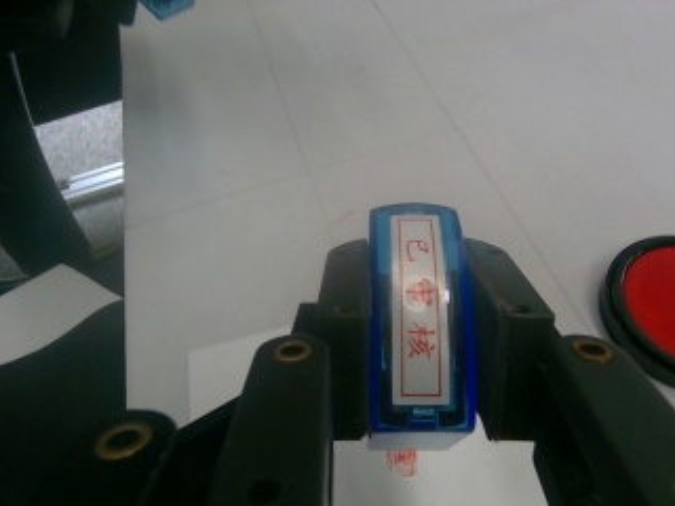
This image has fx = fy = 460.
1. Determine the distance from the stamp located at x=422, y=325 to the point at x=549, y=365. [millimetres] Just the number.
23
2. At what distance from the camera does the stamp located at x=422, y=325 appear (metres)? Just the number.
0.084
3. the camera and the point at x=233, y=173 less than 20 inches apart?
Yep.
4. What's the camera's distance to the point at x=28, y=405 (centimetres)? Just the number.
22.8
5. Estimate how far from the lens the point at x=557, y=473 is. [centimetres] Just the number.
6.8
